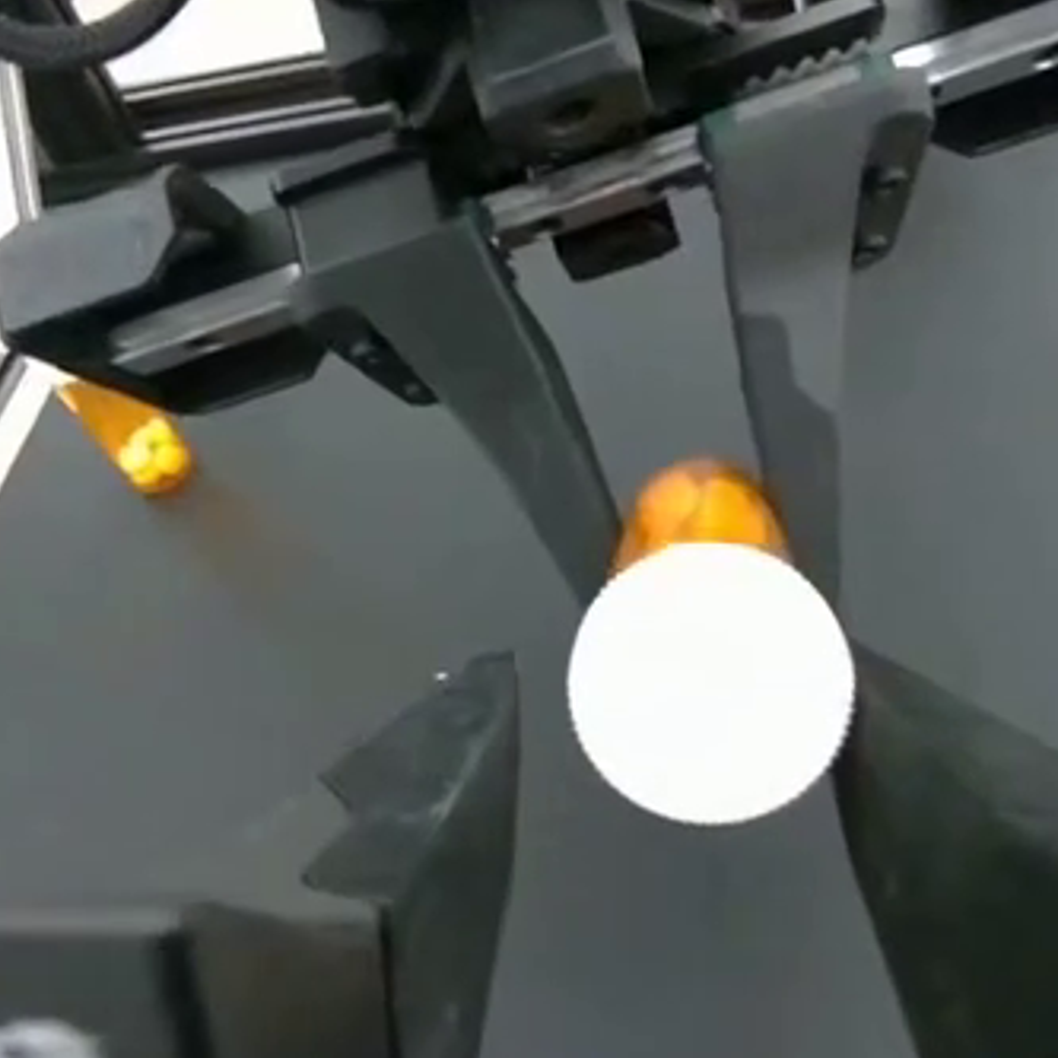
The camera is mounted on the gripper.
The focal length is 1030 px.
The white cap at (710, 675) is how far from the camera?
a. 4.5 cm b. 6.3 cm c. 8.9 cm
c. 8.9 cm
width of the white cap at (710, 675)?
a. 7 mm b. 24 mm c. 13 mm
b. 24 mm
